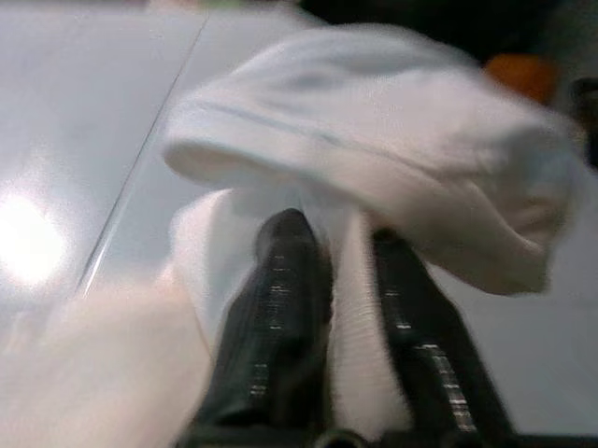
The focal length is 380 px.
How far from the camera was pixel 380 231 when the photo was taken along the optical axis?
0.231ft

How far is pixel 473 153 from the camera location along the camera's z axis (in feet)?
0.264

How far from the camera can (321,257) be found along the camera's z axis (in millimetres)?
66

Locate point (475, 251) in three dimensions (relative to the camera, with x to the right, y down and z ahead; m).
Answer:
(0.039, 0.007, 0.083)

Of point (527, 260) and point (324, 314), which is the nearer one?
point (324, 314)

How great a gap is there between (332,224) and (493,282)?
49 millimetres

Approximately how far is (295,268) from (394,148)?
3.4 centimetres

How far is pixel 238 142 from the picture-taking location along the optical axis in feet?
0.314

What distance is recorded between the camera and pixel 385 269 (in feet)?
0.207

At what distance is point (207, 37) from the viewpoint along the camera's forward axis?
53.4 centimetres

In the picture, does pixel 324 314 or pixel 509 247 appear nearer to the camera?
pixel 324 314

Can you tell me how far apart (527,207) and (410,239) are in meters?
0.037

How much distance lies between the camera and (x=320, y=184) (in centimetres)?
7.8

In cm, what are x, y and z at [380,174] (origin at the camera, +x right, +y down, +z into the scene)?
(1.6, -0.9, 7.4)

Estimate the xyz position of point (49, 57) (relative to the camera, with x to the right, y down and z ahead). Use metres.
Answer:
(-0.241, -0.156, 0.367)

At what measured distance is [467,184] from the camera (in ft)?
0.258

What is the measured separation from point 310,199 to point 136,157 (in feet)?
0.803

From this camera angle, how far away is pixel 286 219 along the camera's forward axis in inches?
2.75

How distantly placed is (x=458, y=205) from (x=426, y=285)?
0.075ft

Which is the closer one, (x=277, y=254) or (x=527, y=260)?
(x=277, y=254)

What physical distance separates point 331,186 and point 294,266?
2.0 cm
